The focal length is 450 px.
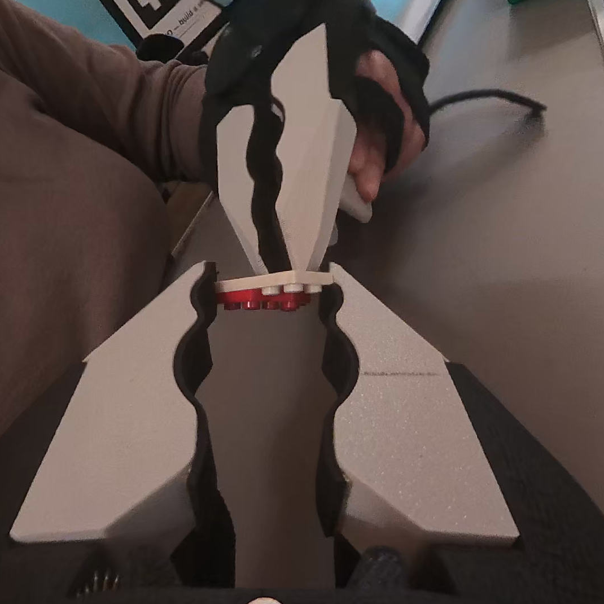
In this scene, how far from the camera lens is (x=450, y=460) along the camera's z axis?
0.246 feet

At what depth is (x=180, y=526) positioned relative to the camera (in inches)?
2.77

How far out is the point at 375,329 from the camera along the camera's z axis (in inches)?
4.16

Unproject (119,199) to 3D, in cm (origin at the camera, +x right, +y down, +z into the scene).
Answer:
(-13.4, -7.4, 32.3)

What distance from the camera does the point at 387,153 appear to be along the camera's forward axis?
0.197 meters

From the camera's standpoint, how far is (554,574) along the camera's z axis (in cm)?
6.0

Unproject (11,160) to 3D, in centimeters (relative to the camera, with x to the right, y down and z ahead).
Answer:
(-19.0, -9.2, 28.4)

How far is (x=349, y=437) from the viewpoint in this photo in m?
0.078

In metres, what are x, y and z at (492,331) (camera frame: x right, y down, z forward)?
(0.073, 0.012, 0.182)

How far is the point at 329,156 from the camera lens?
0.151 meters

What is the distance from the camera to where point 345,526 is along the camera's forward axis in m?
0.077

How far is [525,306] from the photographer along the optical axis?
7.20 inches

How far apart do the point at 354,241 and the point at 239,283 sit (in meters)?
0.147
